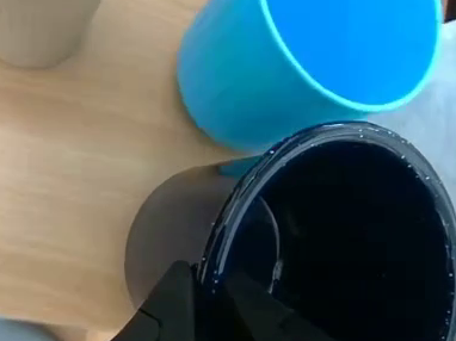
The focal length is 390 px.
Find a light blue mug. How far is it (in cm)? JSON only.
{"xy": [345, 51], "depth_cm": 16.8}
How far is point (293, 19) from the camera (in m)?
0.176
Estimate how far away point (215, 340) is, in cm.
9.3
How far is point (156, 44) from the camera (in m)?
0.212
